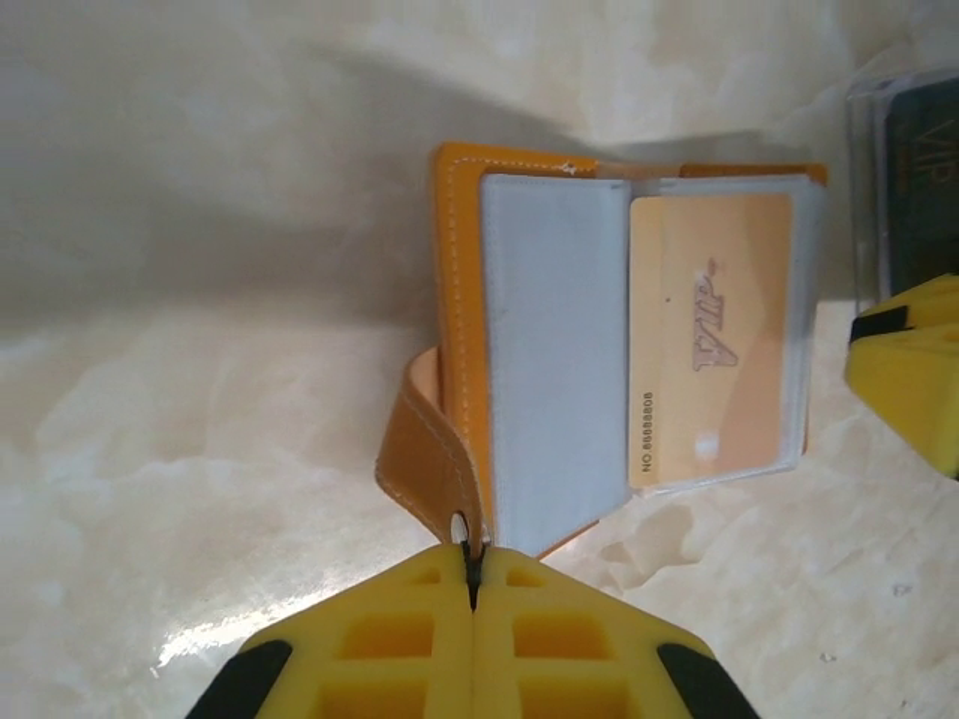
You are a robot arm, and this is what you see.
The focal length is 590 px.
Depth to the tan credit card at (x=708, y=253), please. Use centimeters. No need to be exact. Just the number. Answer: 17
real length of the tan credit card at (x=708, y=253) (centimeters)? No need to be exact. Just the number. Answer: 9
